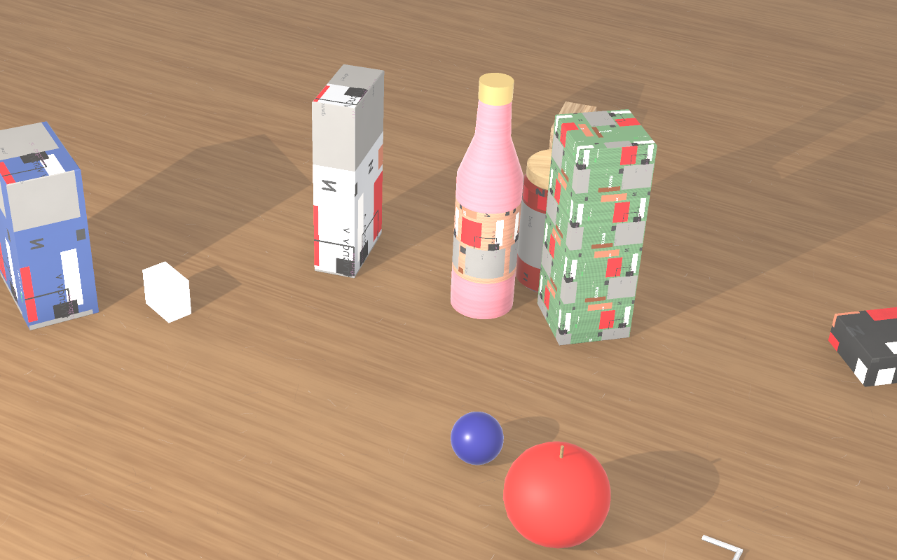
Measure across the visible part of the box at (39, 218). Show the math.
Actual size ≈ 18.1 cm
Endpoints: (28, 125), (53, 323)
Size in pixels = sqrt((53 - 28)^2 + (323 - 125)^2) = 200 px
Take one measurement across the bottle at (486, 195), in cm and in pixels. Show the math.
Actual size ≈ 5.9 cm
Endpoints: (456, 193), (521, 198)
Size in pixels = sqrt((521 - 456)^2 + (198 - 193)^2) = 65 px
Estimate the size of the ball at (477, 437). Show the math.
Actual size ≈ 4.1 cm
Endpoints: (477, 411), (477, 464)
Size in pixels = 464 - 411 = 53 px
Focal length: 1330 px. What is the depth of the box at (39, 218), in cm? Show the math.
Distance from the camera = focal length * actual size / size in pixels = 1330 * 18.1 / 200 = 120.4 cm
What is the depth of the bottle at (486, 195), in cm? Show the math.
Distance from the camera = focal length * actual size / size in pixels = 1330 * 5.9 / 65 = 120.7 cm
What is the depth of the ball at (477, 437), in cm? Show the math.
Distance from the camera = focal length * actual size / size in pixels = 1330 * 4.1 / 53 = 102.9 cm
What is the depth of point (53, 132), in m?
1.20
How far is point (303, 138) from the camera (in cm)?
153.0
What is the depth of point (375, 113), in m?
1.26
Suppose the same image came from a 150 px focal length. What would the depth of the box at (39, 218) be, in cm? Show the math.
Distance from the camera = focal length * actual size / size in pixels = 150 * 18.1 / 200 = 13.6 cm
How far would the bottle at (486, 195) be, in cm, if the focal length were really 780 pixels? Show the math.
Distance from the camera = focal length * actual size / size in pixels = 780 * 5.9 / 65 = 70.8 cm
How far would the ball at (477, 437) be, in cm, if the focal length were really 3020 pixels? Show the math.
Distance from the camera = focal length * actual size / size in pixels = 3020 * 4.1 / 53 = 233.6 cm
